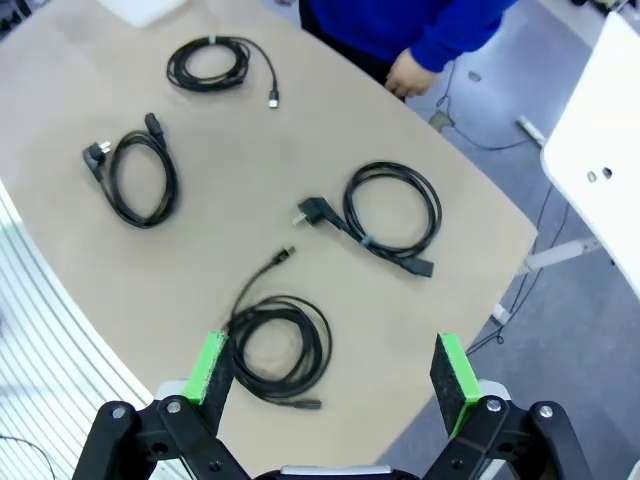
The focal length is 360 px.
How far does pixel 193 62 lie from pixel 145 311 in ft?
1.39

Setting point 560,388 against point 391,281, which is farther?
point 560,388

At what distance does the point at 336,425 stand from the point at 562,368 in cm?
156.6

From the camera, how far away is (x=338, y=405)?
17.84 inches

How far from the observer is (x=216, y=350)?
0.12 meters

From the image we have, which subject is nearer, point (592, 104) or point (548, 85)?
point (592, 104)

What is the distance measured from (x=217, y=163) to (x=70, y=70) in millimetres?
403

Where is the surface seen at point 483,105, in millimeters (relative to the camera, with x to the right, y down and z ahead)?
(877, -781, 1713)

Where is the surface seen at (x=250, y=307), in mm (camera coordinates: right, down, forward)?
(-92, 75, 456)

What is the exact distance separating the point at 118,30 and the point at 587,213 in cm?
102.6

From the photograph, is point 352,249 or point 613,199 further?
point 613,199

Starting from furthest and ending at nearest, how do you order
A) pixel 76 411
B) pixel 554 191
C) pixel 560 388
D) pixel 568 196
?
pixel 554 191 → pixel 560 388 → pixel 568 196 → pixel 76 411

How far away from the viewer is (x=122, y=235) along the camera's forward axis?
467 millimetres

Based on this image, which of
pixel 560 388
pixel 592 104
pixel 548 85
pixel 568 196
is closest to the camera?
pixel 568 196

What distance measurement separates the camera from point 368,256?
0.50m

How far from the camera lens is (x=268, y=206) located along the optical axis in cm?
50.3

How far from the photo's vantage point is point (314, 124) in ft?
1.78

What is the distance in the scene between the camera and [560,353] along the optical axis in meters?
1.44

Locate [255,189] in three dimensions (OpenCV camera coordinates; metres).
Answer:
(-0.095, -0.086, 0.506)

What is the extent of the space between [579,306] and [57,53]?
2.25 metres

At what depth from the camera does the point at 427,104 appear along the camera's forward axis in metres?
1.66

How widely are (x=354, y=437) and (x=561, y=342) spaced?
153.6 cm

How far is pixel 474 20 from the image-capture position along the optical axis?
47.8 centimetres
